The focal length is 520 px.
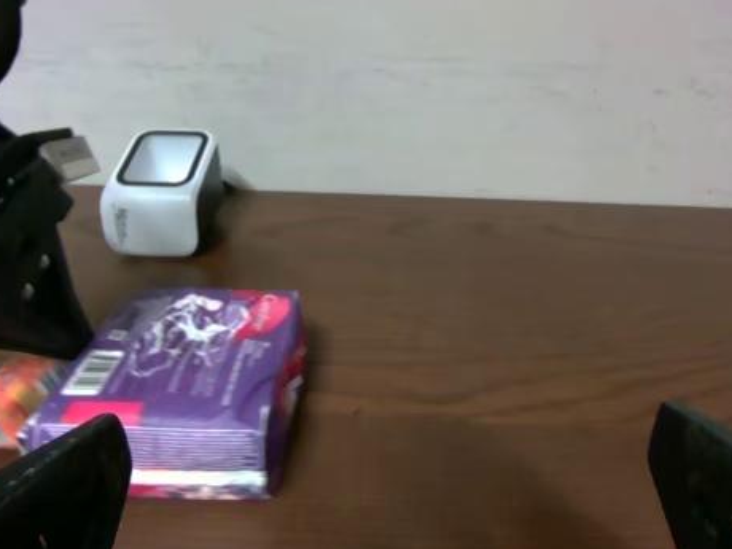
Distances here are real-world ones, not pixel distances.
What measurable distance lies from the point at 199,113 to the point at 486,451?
18.31 inches

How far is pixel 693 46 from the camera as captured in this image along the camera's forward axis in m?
0.50

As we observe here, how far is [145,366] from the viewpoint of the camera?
0.901 feet

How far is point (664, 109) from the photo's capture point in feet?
1.75

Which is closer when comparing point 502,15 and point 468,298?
point 468,298

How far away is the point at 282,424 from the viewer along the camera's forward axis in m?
0.28

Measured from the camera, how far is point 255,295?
328mm

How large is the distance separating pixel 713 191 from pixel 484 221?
0.28m

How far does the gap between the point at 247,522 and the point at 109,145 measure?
0.49 metres

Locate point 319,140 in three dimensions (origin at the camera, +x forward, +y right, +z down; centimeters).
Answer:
(57.7, -5.2, -15.0)

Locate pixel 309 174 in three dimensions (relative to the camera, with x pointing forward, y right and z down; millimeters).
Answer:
(600, -65, -116)

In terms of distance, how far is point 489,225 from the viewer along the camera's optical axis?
0.55 m

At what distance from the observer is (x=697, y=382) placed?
343 mm

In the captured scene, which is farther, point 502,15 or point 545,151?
point 545,151

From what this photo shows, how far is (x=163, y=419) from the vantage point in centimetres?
24.6

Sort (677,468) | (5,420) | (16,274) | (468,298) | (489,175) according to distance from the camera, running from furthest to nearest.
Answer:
(489,175) > (468,298) > (5,420) > (16,274) > (677,468)

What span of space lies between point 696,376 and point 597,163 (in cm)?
29.6

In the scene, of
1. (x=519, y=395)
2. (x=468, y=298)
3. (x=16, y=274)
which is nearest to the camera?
(x=16, y=274)

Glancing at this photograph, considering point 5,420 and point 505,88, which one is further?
point 505,88

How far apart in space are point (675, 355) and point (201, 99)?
0.51 meters

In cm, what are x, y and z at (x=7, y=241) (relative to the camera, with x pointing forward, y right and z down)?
(23.6, -16.2, -1.5)

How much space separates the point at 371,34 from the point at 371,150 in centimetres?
12.1

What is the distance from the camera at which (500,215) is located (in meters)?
0.56
